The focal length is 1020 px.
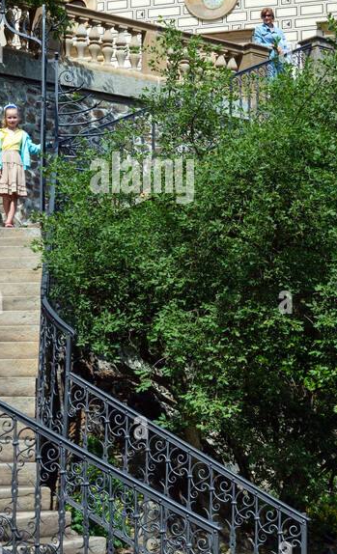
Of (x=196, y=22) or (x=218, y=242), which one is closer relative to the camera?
(x=218, y=242)

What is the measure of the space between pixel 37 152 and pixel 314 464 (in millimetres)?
5243

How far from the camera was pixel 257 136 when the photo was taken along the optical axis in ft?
27.6

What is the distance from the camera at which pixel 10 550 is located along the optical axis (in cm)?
691

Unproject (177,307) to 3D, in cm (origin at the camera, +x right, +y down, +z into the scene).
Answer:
(7, 25, 859)

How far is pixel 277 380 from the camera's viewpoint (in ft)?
28.7

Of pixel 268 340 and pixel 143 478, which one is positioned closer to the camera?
pixel 268 340

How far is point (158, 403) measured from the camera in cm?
1118

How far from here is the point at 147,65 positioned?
16.1 m

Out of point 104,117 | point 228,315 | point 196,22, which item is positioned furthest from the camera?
point 196,22

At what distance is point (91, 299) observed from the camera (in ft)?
30.3

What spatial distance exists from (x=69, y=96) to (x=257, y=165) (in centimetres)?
736

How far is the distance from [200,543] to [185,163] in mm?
3260

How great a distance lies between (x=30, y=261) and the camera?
1081cm

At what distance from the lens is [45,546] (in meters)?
7.03

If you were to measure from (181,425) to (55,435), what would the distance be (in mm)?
3075

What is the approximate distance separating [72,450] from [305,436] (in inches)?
146

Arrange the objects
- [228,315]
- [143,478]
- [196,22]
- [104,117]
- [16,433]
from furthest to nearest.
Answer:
[196,22] → [104,117] → [143,478] → [228,315] → [16,433]

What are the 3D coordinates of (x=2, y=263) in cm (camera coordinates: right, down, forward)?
(-179, -14, 1089)

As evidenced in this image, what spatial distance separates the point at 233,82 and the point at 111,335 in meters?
3.99

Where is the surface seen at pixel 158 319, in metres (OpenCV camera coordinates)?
(-0.08, 0.35, 8.49)

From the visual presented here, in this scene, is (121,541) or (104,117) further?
(104,117)

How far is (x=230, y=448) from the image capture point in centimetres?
996
